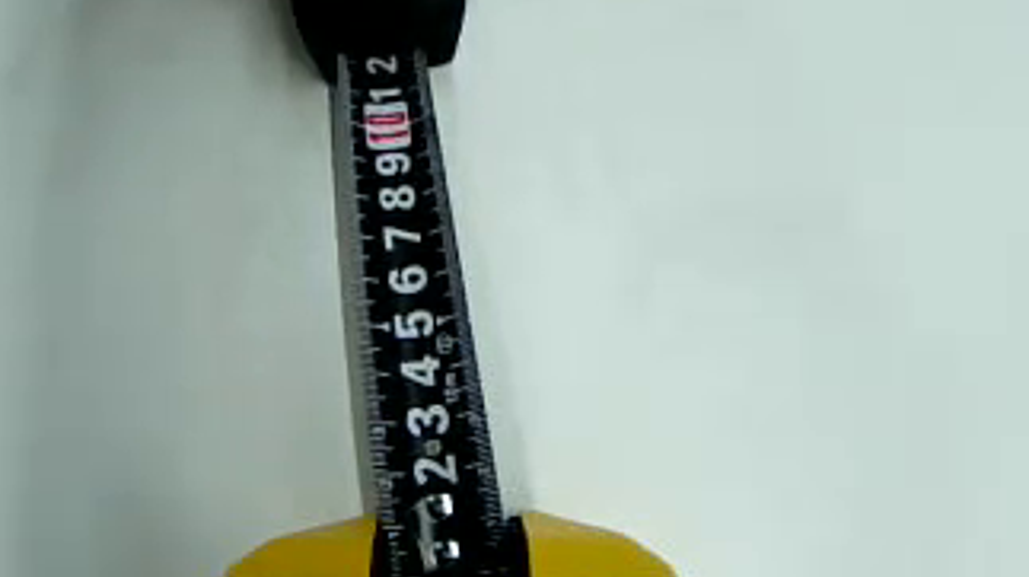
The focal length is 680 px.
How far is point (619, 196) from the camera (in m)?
0.16
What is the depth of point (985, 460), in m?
0.12
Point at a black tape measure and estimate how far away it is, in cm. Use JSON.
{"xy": [406, 307], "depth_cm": 13.6}
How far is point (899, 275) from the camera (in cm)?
14.6
